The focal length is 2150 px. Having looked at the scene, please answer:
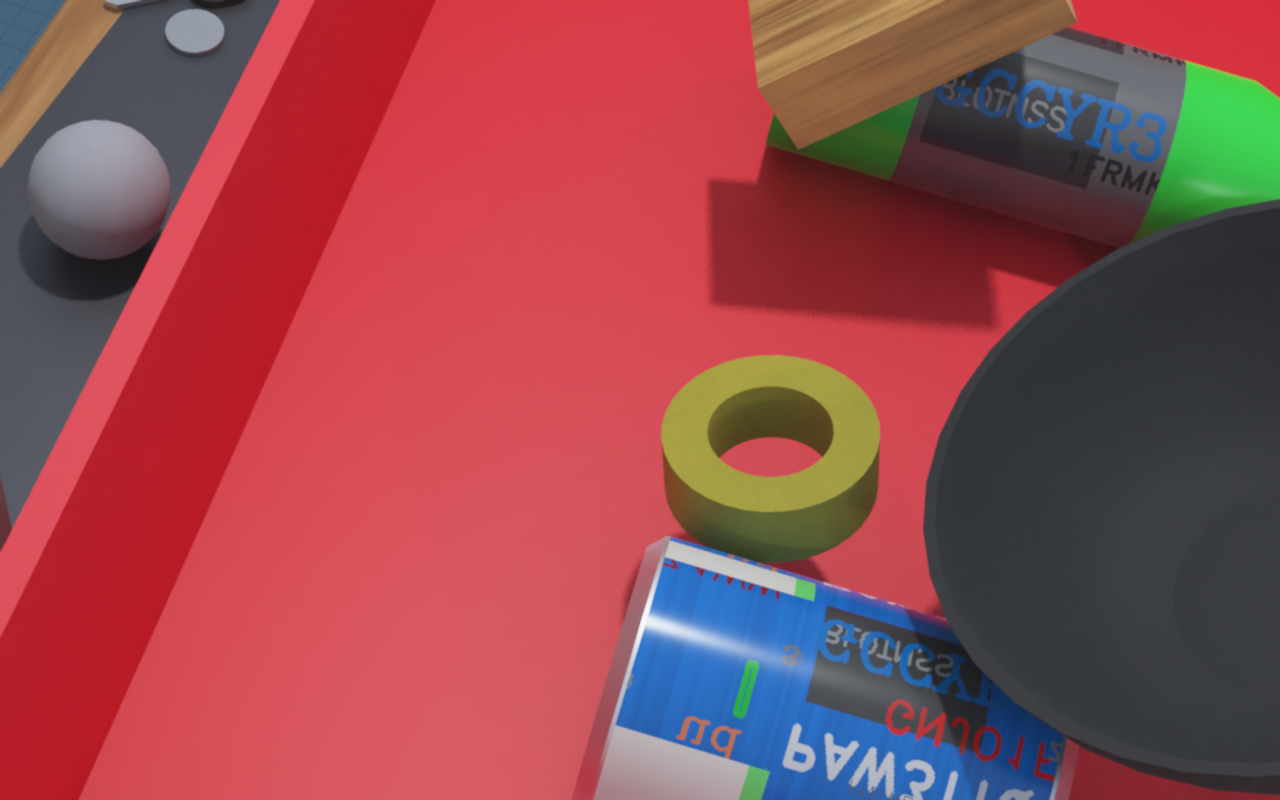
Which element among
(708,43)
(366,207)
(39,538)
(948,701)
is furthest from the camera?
(708,43)

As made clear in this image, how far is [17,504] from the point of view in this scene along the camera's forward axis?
0.579 m

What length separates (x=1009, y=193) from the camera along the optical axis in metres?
0.647

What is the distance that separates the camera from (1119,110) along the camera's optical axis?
632 millimetres

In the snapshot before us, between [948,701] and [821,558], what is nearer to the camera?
[948,701]

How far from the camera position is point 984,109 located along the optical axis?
0.633 metres

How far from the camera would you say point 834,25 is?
0.590 meters

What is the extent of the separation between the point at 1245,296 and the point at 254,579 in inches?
10.57

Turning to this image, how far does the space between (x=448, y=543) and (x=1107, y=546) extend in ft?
0.579

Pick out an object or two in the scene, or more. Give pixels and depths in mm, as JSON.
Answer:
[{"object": "coin", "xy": [194, 32], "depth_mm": 677}]

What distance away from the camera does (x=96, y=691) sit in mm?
519

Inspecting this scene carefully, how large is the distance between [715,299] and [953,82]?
0.312 ft

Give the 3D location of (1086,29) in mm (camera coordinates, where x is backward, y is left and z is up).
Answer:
(-730, -152, 126)

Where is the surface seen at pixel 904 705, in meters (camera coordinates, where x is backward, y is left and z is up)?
(-0.495, -0.061, -0.071)

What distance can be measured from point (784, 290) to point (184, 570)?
0.654 ft

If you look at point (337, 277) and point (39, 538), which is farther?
point (337, 277)

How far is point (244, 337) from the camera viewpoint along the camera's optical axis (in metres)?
0.565

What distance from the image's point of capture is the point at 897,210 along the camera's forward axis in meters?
0.674
